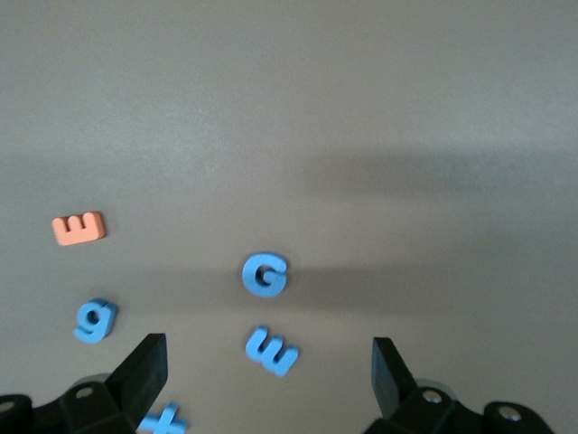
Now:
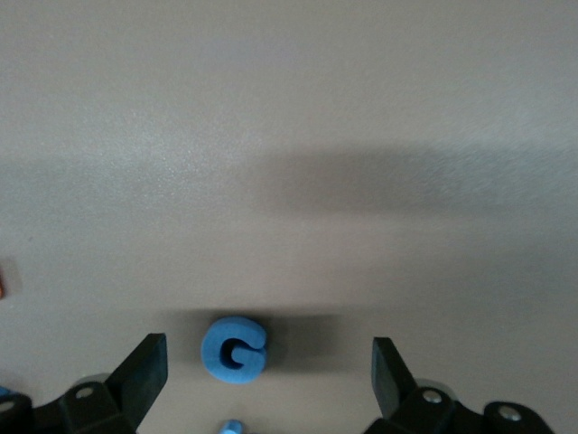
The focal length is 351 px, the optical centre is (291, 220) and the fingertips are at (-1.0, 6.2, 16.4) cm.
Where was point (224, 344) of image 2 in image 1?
[258, 269]
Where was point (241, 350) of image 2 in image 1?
[270, 274]
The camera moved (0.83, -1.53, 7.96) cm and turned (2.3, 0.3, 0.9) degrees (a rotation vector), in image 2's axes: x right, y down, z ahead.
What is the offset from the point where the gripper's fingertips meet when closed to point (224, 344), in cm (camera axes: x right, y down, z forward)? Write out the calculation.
Match in image 1: (258, 269)
Lens distortion: small
Without the rotation = (258, 269) rotated by (-2.3, -0.3, -0.9) degrees = (257, 284)
Shift in y = 284 − 344 = -60 px
Pixels from centre = 284 − 220 = 64 px
Depth = (focal length × move down − pixels from centre × move ahead) ÷ shift = (351 × (-1.53) − 64 × 7.96) ÷ (-60) = (-537.03 − 509.44) ÷ (-60) = -1046.47 ÷ (-60) = 17.4 cm
Right of the camera = (x − centre x) × depth ÷ focal length = (224 − 291) × 17.4 ÷ 351 = -3.3 cm
Down from the camera = (y − centre y) × depth ÷ focal length = (344 − 220) × 17.4 ÷ 351 = 6.1 cm
Offset = (right, down, depth) − fingertips = (-3.3, 6.1, 17.4) − (-1.0, 6.2, 16.4) = (-2.3, -0.1, 1.0) cm
Is that point where the fingertips would close? maybe
